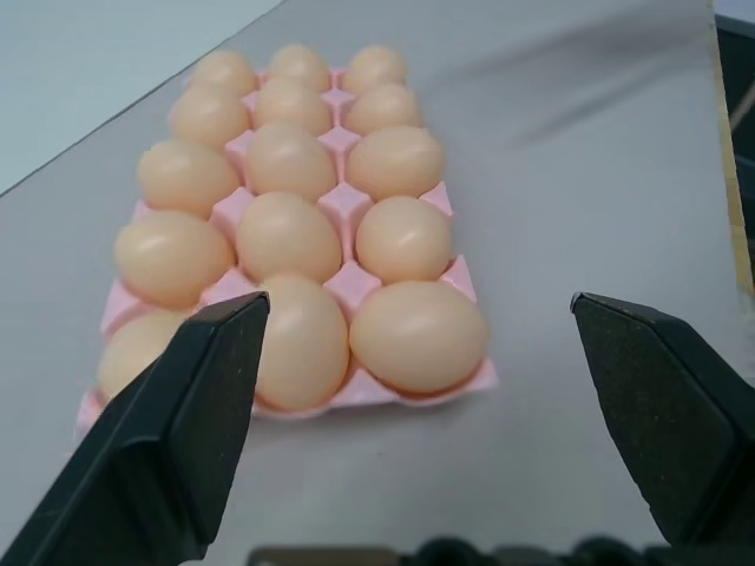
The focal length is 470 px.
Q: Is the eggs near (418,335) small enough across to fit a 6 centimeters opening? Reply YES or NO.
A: YES.
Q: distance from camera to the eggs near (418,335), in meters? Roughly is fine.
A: 0.15 meters or so.
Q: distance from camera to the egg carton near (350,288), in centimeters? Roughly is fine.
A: That's 17 centimeters.
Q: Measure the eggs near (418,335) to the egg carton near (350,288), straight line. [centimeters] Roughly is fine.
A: The distance is about 4 centimeters.
